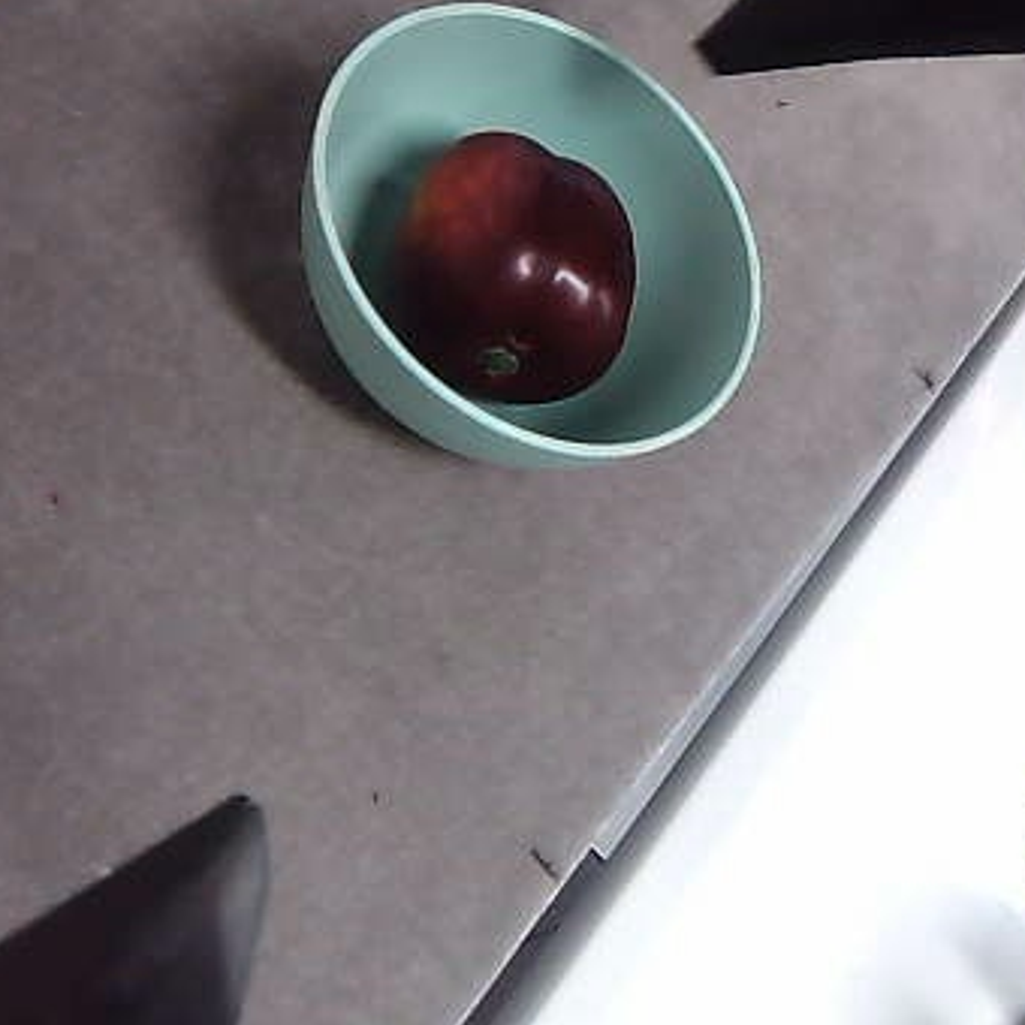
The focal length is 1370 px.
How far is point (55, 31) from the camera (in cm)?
33.8
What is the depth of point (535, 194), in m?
0.32
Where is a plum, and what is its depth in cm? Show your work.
Location: (523, 266)
Opposite edges: (515, 137), (515, 402)
Span in pixels = 402 − 137 = 265 px
Physical span ≈ 6.4 cm
Distance = focal length × physical span ÷ span in pixels = 1370 × 6.4 ÷ 265 = 33.1 cm
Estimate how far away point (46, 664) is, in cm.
29.1
